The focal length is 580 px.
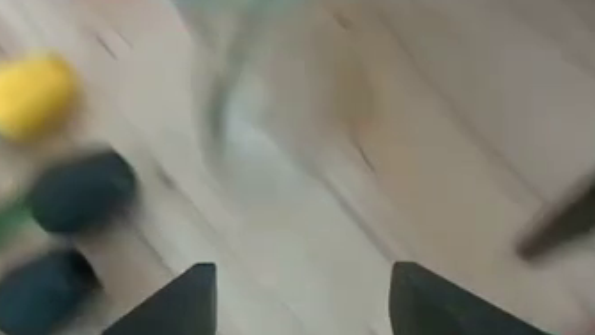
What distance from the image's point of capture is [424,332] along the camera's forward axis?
9.1cm

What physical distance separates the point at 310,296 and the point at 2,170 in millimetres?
159

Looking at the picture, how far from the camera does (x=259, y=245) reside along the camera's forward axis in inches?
10.09

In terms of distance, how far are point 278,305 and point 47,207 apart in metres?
0.106

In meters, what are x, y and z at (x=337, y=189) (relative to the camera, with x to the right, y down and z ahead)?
(0.017, 0.010, 0.265)

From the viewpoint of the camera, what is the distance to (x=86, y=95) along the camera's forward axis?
281 mm

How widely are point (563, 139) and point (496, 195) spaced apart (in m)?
0.041

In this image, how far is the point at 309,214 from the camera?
0.856 feet

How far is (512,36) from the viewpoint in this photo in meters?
0.289

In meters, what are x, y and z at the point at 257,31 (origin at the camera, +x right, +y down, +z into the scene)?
(-0.021, -0.068, 0.291)

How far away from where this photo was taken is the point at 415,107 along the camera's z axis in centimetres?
27.7

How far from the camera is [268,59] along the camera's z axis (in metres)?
0.286

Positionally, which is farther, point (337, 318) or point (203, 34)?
point (203, 34)

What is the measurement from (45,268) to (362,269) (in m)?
0.131

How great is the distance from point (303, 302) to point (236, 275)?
1.25 inches

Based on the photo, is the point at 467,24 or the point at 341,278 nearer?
the point at 341,278

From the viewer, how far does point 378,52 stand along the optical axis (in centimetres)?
28.7

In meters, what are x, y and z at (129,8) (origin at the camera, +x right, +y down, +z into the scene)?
(-0.088, -0.083, 0.297)

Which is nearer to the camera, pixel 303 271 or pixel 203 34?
pixel 303 271

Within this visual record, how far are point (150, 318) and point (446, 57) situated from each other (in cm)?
23.8

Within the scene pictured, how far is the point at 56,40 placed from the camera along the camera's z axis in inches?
11.47
